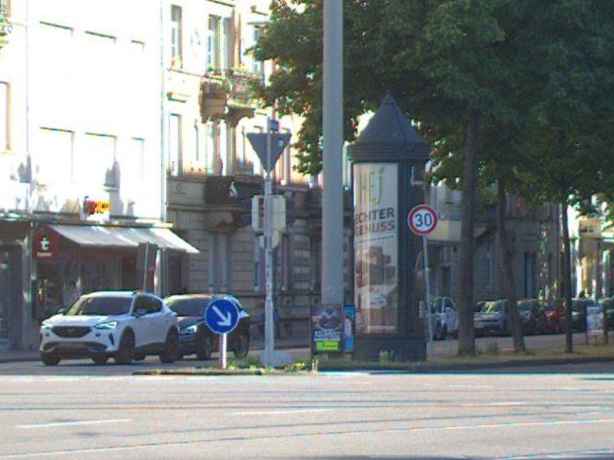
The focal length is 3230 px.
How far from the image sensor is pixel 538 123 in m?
74.7

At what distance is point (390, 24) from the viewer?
2709 inches

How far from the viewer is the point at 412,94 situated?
231 feet

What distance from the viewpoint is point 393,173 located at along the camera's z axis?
65268 millimetres

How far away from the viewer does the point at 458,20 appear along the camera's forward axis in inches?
2614

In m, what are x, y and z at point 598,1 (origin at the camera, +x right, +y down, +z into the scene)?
(6.15, -4.79, 68.35)

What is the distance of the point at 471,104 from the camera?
70.9 metres

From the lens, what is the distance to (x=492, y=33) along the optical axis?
67.6m

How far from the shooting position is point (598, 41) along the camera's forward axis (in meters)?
69.0

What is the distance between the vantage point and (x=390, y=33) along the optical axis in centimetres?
7084
